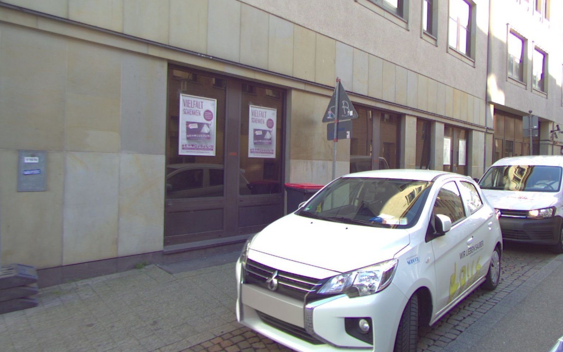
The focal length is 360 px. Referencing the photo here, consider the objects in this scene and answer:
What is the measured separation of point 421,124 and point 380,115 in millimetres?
2194

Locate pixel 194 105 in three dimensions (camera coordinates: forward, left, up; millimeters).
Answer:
(5408, 1324, 1033)

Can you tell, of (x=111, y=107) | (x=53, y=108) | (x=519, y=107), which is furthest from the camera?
(x=519, y=107)

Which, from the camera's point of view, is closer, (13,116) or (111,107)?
(13,116)

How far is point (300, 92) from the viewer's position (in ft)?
22.0

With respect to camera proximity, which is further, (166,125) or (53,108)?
(166,125)

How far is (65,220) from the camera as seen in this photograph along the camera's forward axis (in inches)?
164

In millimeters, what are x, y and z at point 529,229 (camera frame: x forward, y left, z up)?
(6287, -4347, -898)

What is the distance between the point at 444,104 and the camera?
35.8 feet

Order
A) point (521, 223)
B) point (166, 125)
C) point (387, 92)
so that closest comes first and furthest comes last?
point (166, 125) < point (521, 223) < point (387, 92)

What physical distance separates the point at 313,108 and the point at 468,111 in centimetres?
779

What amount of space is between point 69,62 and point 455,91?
11.0 m

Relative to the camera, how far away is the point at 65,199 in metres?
4.18

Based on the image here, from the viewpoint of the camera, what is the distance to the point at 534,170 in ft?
27.0

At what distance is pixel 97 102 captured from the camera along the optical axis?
4333 mm

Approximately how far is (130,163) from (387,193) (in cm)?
335

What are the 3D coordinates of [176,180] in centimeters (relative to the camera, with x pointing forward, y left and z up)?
(545, 159, -7)

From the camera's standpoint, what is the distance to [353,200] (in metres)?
4.88

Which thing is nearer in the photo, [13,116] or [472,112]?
[13,116]

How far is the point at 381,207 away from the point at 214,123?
9.28 ft

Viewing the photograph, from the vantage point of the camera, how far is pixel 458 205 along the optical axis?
3965mm

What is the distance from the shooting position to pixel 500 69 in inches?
546

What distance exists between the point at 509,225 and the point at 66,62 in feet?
23.8
